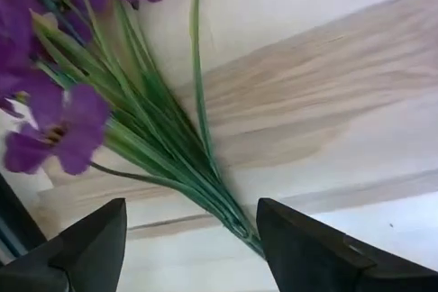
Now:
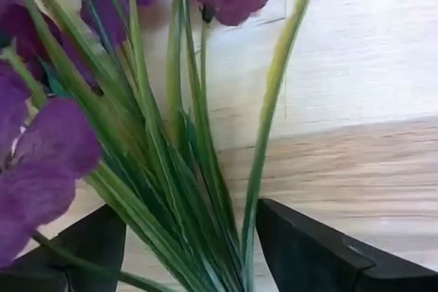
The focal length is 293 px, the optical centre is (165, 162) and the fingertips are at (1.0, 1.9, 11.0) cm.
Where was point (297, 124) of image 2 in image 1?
[225, 55]
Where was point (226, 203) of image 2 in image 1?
[188, 124]
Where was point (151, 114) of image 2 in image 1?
[123, 80]
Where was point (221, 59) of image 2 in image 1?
[153, 28]
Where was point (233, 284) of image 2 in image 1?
[207, 175]
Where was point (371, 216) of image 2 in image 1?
[295, 108]
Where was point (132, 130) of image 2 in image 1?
[114, 92]
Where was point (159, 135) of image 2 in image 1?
[133, 91]
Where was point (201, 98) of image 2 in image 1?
[149, 59]
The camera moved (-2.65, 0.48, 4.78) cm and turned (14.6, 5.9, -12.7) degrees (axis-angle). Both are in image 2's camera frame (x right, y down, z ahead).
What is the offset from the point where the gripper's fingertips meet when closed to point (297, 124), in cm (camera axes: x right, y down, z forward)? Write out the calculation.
Match in image 1: (225, 55)
Lens distortion: small
Without the rotation = (225, 55) rotated by (-14.6, -5.9, 12.7) degrees = (204, 146)
Disparity in x = 204 - 297 = -93 px
Pixels from centre = 204 - 165 = 39 px
Depth = (focal length * move right - pixels from centre * move ahead) / disparity = (293 * (-2.65) - 39 * 4.78) / (-93) = (-776.45 - 186.42) / (-93) = -962.87 / (-93) = 10.4 cm
Right of the camera = (x - centre x) * depth / focal length = (297 - 165) * 10.4 / 293 = 4.7 cm
Down from the camera = (y - centre y) * depth / focal length = (124 - 162) * 10.4 / 293 = -1.3 cm
Offset = (right, down, depth) - fingertips = (4.7, -1.3, 10.4) - (1.0, 1.9, 11.0) = (3.7, -3.2, -0.6) cm
Is that point where the fingertips would close? no
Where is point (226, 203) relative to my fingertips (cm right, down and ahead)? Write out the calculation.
Match in image 1: (188, 124)
Lens distortion: small
Without the rotation = (188, 124) rotated by (-14.6, -5.9, 12.7) degrees = (157, 201)
Disparity in x = 157 - 226 = -69 px
Pixels from centre = 157 - 165 = -8 px
Depth = (focal length * move right - pixels from centre * move ahead) / disparity = (293 * (-2.65) - (-8) * 4.78) / (-69) = (-776.45 - (-38.24)) / (-69) = -738.21 / (-69) = 10.7 cm
Right of the camera = (x - centre x) * depth / focal length = (226 - 165) * 10.7 / 293 = 2.2 cm
Down from the camera = (y - centre y) * depth / focal length = (203 - 162) * 10.7 / 293 = 1.5 cm
Offset = (right, down, depth) - fingertips = (2.2, 1.5, 10.7) - (1.0, 1.9, 11.0) = (1.2, -0.4, -0.3) cm
Is that point where the fingertips would close? yes
